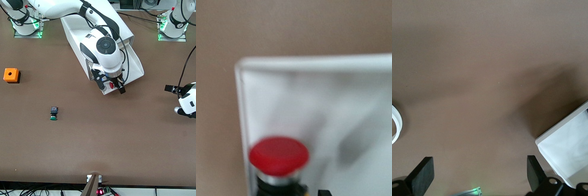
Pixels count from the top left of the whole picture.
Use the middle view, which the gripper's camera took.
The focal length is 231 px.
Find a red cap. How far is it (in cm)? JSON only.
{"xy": [279, 156], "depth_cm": 18.2}
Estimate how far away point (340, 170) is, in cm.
25.3
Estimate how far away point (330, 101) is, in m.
0.231
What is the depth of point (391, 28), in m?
0.262
